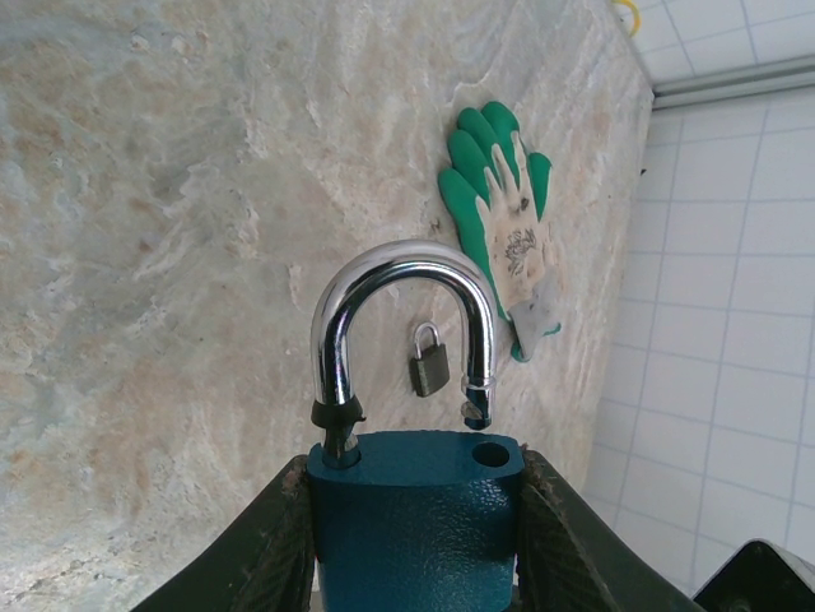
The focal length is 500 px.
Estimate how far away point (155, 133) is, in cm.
21.3
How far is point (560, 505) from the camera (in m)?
0.073
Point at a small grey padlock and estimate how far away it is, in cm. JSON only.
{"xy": [428, 364], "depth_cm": 35.0}
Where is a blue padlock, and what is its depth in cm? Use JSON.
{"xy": [414, 509], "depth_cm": 8.1}
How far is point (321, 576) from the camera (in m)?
0.056
